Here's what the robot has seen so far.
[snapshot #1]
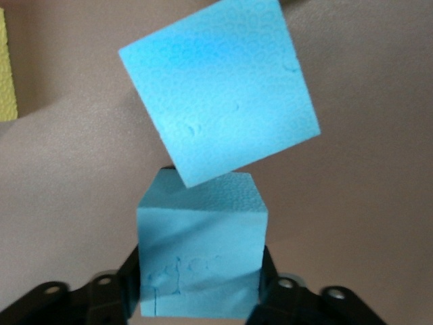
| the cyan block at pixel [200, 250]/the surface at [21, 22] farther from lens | surface at [21, 22] |
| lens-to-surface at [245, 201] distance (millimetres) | 127 |
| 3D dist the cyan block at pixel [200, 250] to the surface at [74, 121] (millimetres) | 111 |
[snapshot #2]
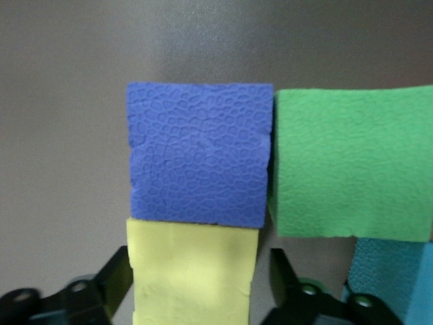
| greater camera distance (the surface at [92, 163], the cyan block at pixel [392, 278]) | surface at [92, 163] |
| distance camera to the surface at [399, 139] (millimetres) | 96 |
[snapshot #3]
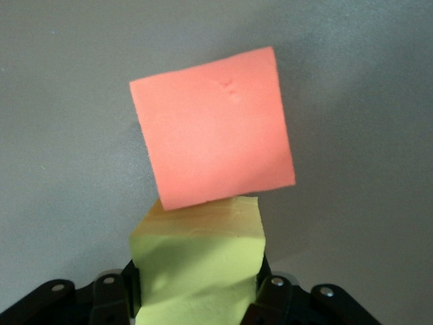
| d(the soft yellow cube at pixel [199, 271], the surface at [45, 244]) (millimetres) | 150 |
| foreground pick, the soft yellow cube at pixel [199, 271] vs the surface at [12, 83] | soft yellow cube at pixel [199, 271] |
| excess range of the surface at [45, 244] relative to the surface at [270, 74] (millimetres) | 96 |
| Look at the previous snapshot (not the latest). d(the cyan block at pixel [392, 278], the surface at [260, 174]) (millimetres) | 83 |
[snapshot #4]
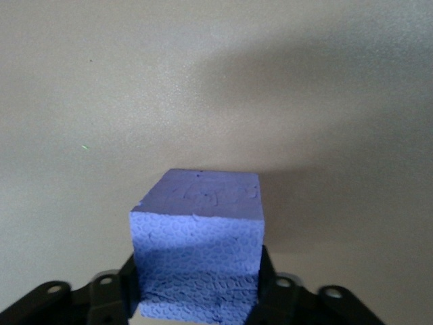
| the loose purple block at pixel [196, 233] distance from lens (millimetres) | 115 |
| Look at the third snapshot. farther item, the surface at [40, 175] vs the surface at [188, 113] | surface at [40, 175] |
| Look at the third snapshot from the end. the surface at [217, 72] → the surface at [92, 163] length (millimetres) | 101 |
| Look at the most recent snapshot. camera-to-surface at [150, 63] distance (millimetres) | 156 |
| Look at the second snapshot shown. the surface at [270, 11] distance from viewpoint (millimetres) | 145 |
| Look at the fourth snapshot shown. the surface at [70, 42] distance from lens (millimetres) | 159 |
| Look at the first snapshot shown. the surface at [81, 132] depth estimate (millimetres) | 162 |
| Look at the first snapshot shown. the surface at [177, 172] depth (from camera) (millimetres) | 162 |
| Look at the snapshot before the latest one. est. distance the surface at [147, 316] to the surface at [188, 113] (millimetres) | 101 |
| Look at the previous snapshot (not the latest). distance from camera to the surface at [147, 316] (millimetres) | 129 |
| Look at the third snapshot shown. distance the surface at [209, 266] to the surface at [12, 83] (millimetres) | 180 |
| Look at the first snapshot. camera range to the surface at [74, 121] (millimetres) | 160 |
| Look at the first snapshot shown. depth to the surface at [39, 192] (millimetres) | 173 |
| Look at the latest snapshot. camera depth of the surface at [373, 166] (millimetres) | 155 |
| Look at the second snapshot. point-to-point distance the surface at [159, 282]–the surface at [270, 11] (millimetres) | 151 |
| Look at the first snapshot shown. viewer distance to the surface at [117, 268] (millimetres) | 191 |
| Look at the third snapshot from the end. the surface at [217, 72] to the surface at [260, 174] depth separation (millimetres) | 53 |
